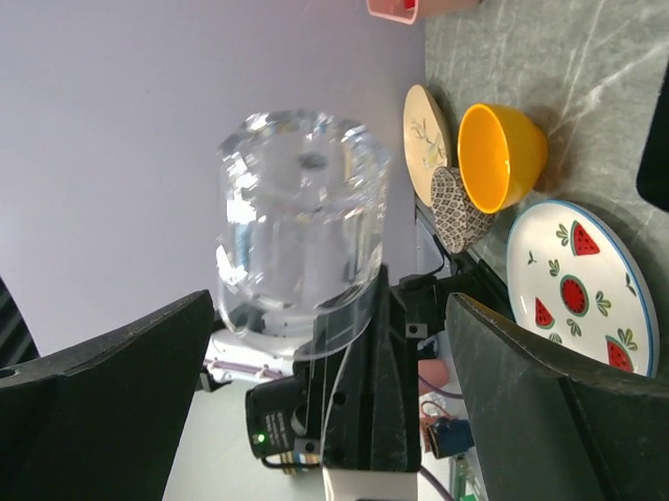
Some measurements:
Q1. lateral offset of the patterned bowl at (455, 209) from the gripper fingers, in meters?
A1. 0.140 meters to the right

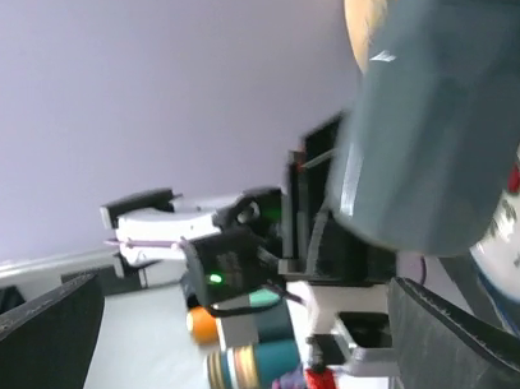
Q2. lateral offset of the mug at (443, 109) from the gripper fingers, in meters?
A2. 0.076 meters to the right

